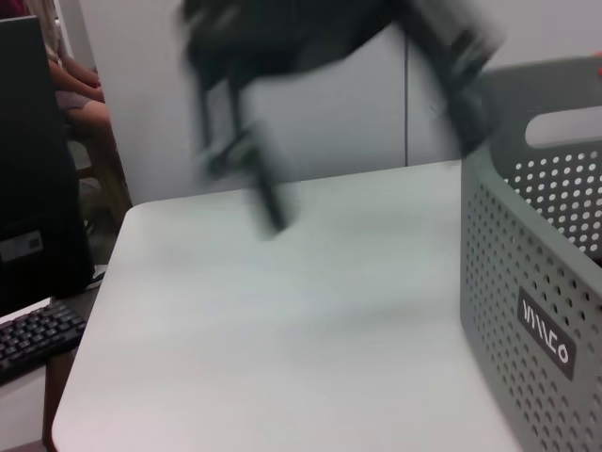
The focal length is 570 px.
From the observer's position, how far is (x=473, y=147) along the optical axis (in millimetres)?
346

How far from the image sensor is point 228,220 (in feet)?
2.165

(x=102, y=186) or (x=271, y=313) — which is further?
(x=102, y=186)

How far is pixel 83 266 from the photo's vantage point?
0.772 m

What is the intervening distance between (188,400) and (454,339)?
0.202 m

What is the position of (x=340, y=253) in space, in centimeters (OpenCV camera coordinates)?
(3.4, 2.5, 56.9)

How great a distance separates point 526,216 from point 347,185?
0.436m

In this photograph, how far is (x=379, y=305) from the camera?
485mm

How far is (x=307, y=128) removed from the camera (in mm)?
764

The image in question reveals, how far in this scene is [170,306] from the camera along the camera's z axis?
1.687ft

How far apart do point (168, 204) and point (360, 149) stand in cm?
26.9

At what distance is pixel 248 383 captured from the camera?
41.6 cm

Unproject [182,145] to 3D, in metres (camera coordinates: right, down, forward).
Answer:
(-0.164, -0.111, 0.759)

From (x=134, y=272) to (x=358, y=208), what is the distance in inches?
10.07

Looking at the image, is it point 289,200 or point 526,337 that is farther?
point 289,200

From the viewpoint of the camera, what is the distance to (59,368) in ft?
2.538

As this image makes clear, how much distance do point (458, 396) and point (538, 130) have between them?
21.23 inches

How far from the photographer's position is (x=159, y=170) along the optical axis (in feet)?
2.534

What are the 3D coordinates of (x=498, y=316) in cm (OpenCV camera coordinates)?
(11.7, 5.3, 35.0)

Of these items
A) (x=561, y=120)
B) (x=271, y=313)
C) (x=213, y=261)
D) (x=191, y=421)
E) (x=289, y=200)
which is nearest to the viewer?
(x=191, y=421)

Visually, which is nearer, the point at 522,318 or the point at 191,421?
the point at 522,318

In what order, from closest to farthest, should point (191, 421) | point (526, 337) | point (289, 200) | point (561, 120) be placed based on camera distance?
point (526, 337), point (191, 421), point (289, 200), point (561, 120)

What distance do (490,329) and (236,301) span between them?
0.758ft
